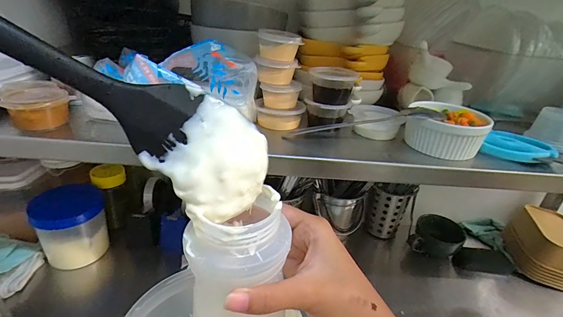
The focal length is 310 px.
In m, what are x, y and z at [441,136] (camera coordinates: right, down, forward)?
(0.187, -0.026, 0.361)

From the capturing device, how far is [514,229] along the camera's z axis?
704mm

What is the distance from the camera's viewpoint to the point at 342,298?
0.649 ft

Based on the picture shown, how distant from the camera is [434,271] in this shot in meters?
0.679

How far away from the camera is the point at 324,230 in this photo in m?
0.222

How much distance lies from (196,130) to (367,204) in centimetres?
60.2

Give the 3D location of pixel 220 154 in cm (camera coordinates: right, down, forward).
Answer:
(-3.5, -0.2, 17.6)

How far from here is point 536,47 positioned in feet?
1.527

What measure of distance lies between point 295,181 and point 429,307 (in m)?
0.341

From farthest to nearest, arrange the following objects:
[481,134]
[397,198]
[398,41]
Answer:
[397,198] → [398,41] → [481,134]

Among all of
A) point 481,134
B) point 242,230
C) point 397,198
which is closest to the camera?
point 242,230

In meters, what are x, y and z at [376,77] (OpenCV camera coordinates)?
(0.158, -0.134, 0.514)

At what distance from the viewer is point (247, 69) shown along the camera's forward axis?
0.375 meters

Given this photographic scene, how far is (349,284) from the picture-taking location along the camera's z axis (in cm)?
20.6

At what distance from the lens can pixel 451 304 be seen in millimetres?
582

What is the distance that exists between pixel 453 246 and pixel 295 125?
19.58 inches

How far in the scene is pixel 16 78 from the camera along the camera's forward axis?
1.294 ft

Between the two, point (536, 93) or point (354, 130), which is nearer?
point (354, 130)

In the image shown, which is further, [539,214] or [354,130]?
[539,214]

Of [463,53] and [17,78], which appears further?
[463,53]

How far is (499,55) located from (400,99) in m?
0.152

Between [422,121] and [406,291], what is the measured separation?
0.376 metres

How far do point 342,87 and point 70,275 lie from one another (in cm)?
61.6
